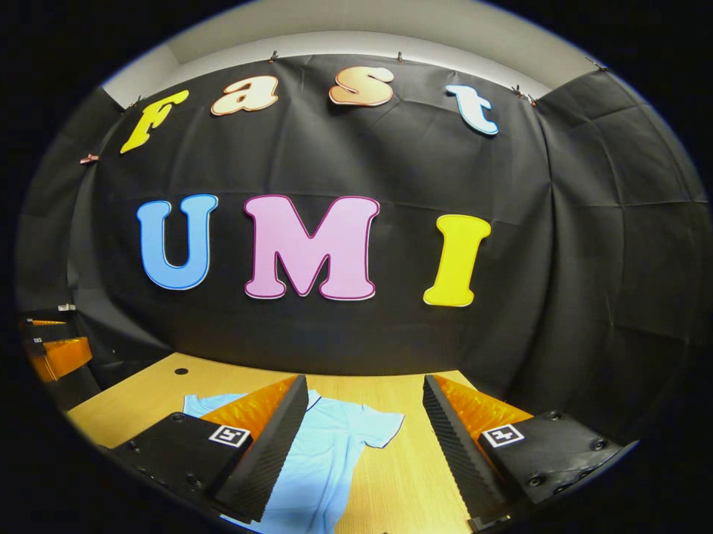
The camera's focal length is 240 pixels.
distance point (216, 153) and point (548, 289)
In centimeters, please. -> ~120.6 cm
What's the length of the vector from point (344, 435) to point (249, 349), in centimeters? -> ~44.7 cm
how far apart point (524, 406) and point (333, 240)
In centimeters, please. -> ~93.2 cm
